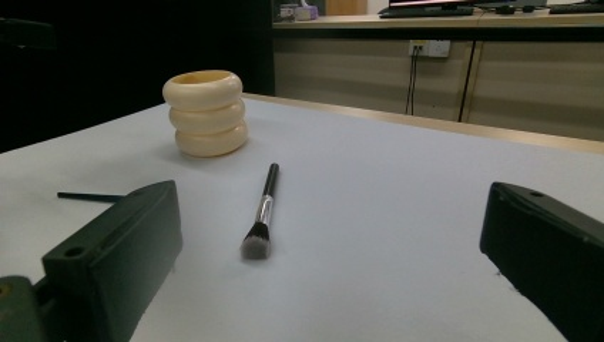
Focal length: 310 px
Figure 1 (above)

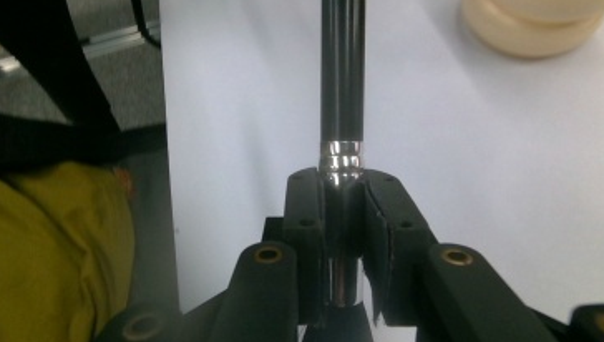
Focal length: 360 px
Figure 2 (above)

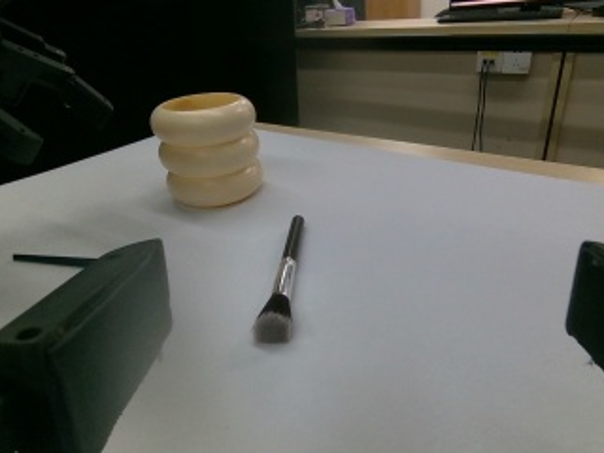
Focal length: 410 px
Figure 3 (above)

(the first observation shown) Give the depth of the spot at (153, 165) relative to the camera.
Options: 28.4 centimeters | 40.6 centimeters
40.6 centimeters
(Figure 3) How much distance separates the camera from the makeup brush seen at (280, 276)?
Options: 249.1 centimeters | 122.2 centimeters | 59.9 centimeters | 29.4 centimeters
29.4 centimeters
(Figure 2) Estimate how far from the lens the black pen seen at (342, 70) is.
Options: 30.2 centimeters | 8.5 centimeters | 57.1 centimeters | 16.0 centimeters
8.5 centimeters
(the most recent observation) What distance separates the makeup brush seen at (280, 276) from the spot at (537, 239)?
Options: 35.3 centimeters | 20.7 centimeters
20.7 centimeters
